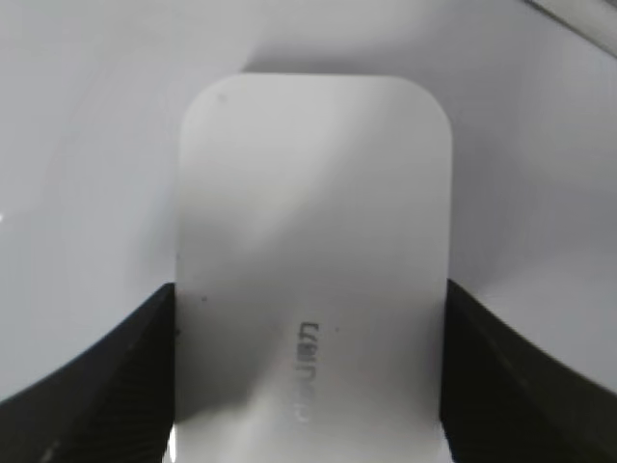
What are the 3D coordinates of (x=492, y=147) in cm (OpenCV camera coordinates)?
(5.5, -2.0, 14.3)

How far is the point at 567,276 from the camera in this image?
14.7 cm

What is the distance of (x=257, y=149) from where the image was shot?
105mm

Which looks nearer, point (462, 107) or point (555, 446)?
point (555, 446)

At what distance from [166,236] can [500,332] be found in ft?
0.34

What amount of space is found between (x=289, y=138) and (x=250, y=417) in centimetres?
6.2

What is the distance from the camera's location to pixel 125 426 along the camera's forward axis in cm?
7.7

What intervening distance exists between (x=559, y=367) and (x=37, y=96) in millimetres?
160

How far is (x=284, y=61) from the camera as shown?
14.4cm

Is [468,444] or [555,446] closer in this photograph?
[555,446]

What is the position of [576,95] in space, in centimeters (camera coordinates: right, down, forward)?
(7.9, -3.5, 14.1)

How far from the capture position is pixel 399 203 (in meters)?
0.10

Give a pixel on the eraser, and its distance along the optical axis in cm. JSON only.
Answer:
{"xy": [313, 261], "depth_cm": 10.4}

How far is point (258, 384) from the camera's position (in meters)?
0.10

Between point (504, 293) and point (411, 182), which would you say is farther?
point (504, 293)

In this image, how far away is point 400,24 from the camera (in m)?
0.14

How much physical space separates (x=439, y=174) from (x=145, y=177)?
0.09 m

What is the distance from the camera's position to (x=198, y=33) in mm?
144
